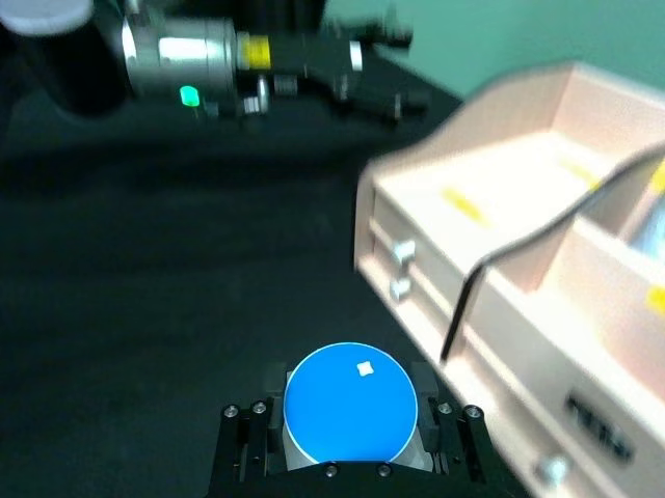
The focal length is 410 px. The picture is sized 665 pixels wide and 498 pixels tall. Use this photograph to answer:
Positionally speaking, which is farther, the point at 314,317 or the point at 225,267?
the point at 225,267

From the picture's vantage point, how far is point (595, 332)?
22.3 cm

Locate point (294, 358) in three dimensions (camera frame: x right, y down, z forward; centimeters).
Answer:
(-2.4, 7.3, 27.4)

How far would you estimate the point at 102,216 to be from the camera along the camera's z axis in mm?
388

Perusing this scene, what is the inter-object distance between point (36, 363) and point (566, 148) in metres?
0.416

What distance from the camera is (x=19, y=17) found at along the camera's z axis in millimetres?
255

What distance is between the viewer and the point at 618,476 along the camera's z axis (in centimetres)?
16.9

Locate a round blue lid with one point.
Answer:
[350,404]

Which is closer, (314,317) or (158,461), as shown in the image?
(158,461)

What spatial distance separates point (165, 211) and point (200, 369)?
187 millimetres

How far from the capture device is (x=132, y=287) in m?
0.320

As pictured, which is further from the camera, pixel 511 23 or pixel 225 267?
pixel 511 23

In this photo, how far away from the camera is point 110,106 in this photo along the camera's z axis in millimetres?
316

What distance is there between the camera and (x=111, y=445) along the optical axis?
23.2cm

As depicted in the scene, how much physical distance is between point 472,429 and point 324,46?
293mm

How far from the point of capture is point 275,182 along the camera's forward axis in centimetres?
43.2

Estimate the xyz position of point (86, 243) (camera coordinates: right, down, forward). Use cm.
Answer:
(-21.5, -0.5, 36.0)

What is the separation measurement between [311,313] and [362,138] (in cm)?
28.3
